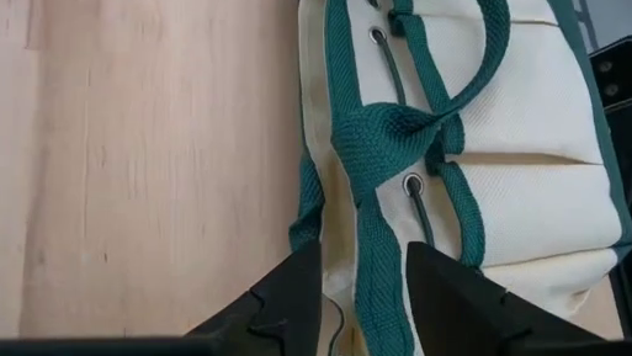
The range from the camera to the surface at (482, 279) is 7.8 centimetres.
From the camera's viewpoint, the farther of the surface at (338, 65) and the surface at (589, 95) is the surface at (589, 95).
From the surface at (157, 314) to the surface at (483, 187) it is 13.7 centimetres.
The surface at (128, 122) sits 16.5 centimetres from the camera.
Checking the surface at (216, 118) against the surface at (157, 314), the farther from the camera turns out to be the surface at (216, 118).
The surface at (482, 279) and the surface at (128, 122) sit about 14.7 centimetres from each other.
